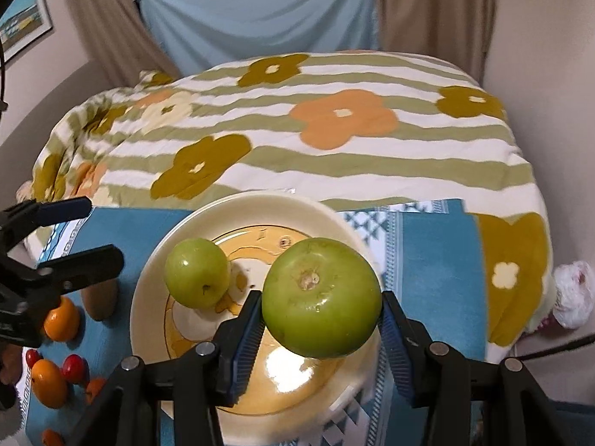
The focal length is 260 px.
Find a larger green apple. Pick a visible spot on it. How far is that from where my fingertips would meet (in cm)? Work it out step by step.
Where the fingertips would meet: at (322, 304), depth ≈ 12.9 cm
Larger green apple: at (322, 291), depth ≈ 9.2 cm
Ahead = object depth − fingertip depth = 9.2 − 12.9 = -3.7 cm
Right of the fingertips ≈ 0.0 cm
Down from the fingertips ≈ -1.5 cm
Total distance = √(ahead² + right² + down²) = √((-3.7)² + 0.0² + (-1.5)²) = 4.0 cm
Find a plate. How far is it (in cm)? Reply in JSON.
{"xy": [294, 394], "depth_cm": 15.7}
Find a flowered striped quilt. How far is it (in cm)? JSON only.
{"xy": [349, 130], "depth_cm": 61.6}
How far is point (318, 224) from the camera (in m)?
0.21
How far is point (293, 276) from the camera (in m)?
0.10
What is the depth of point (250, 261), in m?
0.22
